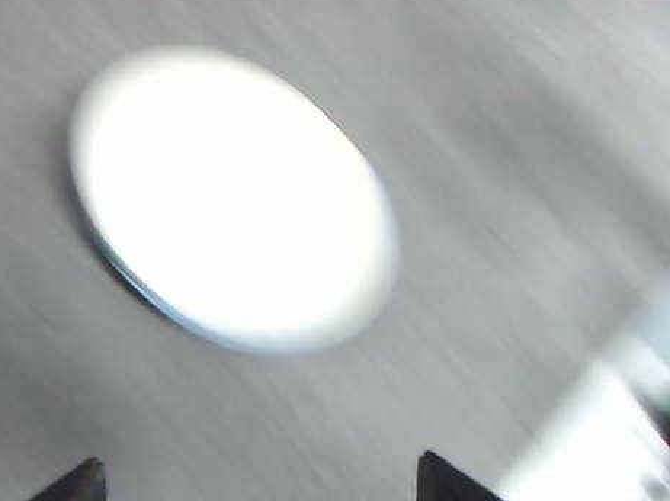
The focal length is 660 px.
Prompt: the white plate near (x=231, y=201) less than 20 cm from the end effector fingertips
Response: No

